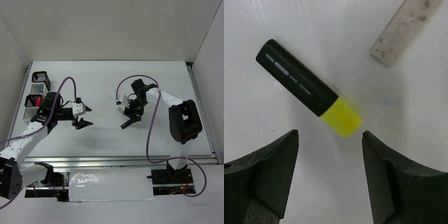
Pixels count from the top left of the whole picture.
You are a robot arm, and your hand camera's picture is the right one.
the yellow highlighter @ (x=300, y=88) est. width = 0.025 m.
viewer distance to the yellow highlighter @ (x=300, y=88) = 0.153 m.
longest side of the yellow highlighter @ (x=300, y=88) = 0.105 m.
